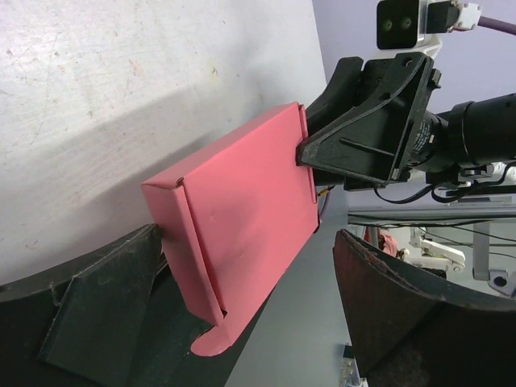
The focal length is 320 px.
Fingertips to the pink paper box at 234,207, what's the distance?
(1) 20 mm
(2) 80 mm
(3) 40 mm
(4) 159 mm
Answer:
(1) 20 mm
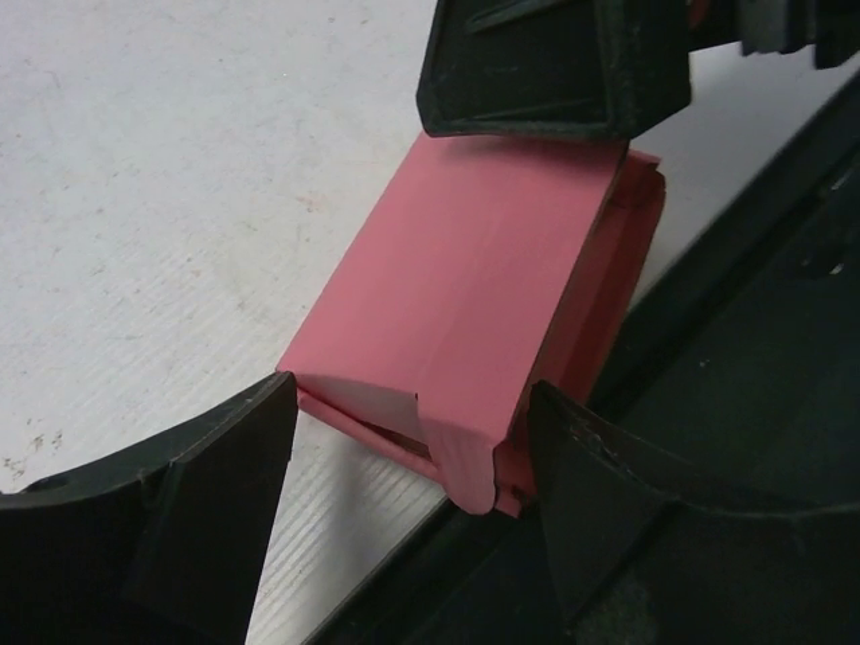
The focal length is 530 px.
Fingertips to the pink paper box at 485,281, what's the distance?
(1) 66 mm
(2) 22 mm
(3) 13 mm
(4) 38 mm
Answer:
(4) 38 mm
